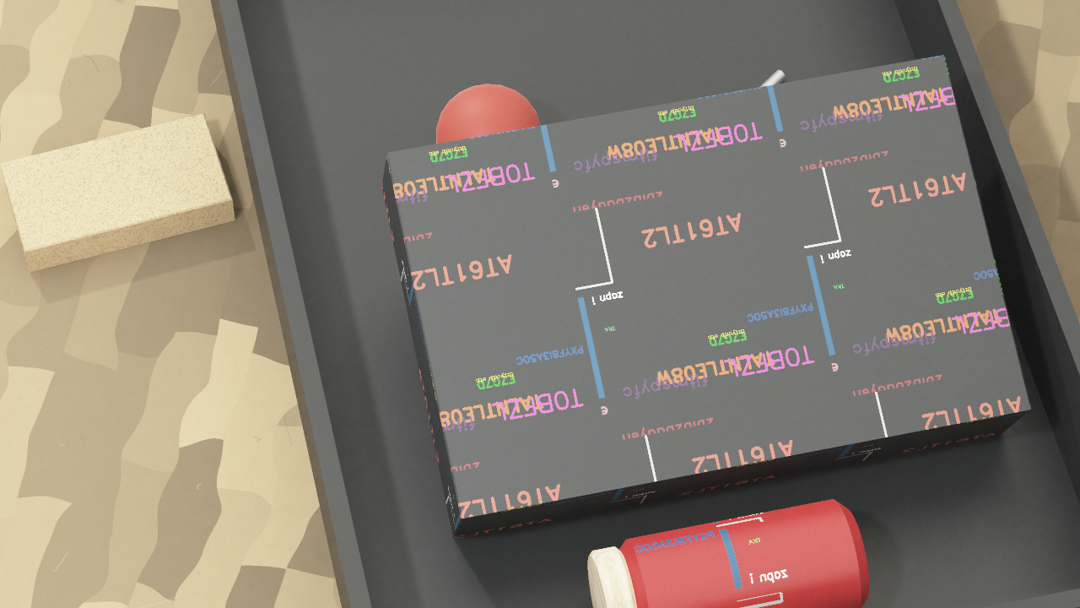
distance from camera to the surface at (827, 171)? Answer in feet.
5.4
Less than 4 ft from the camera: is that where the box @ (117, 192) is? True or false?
False
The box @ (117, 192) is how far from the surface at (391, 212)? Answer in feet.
0.6
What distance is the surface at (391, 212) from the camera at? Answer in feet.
5.4
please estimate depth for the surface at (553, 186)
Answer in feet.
5.3
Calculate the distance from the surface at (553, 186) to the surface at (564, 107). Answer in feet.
0.6
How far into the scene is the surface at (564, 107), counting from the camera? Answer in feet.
5.9
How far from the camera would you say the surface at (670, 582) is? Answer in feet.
5.1
